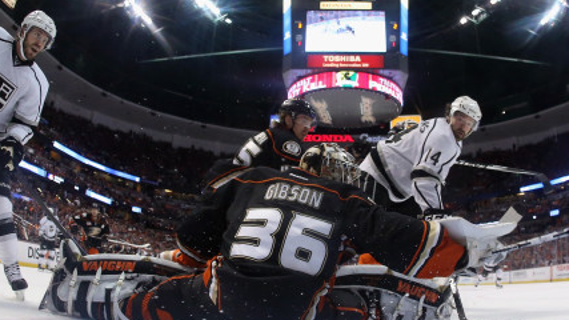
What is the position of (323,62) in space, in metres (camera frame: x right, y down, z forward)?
(1.00, -2.48, 13.66)

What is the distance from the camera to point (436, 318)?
2.99 meters

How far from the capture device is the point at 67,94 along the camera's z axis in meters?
22.8

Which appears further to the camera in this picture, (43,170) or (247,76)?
(247,76)

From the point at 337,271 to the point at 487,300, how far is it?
14.2 feet

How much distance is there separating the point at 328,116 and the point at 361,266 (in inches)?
610

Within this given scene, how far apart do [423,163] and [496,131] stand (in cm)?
2284

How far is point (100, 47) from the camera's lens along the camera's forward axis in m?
22.1

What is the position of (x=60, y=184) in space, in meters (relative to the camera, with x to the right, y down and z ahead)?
(-7.77, 0.83, 19.96)

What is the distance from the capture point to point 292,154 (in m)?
3.21

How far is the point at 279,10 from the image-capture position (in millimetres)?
20777

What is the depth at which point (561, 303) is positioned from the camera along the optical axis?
4.65m

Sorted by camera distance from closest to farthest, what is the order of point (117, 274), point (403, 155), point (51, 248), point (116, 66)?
point (117, 274), point (403, 155), point (51, 248), point (116, 66)

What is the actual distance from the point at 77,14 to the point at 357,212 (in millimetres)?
19532

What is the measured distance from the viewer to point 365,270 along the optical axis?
2727mm

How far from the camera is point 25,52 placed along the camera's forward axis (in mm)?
3516

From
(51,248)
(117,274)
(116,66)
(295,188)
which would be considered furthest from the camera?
(116,66)

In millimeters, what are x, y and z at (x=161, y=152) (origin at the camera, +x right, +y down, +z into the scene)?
(-5780, -381, 26712)

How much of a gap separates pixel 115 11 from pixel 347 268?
62.7 ft

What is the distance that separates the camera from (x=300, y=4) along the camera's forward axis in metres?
14.0

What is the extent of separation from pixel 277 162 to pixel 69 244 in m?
1.20

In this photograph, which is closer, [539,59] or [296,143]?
[296,143]

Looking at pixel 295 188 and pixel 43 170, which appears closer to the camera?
pixel 295 188
